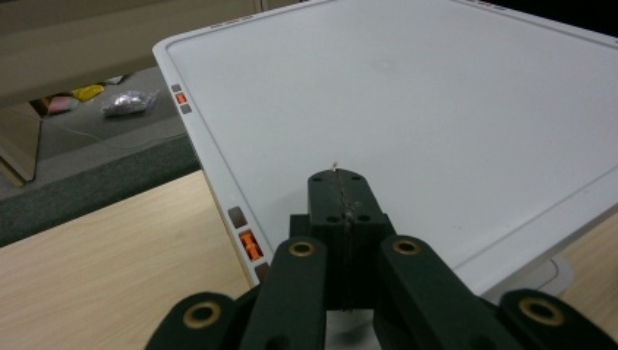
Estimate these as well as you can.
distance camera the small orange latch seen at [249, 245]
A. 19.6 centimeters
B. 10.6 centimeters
B.
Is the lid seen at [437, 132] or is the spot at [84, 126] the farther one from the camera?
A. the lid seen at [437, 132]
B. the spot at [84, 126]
B.
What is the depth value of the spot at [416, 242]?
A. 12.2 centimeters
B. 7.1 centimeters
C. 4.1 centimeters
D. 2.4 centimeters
B.
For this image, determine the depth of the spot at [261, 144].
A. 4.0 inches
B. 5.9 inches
B.
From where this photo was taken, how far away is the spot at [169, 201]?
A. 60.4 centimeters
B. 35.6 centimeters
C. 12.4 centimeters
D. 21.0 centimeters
B.
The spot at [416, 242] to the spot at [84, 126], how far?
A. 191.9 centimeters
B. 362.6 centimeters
A.
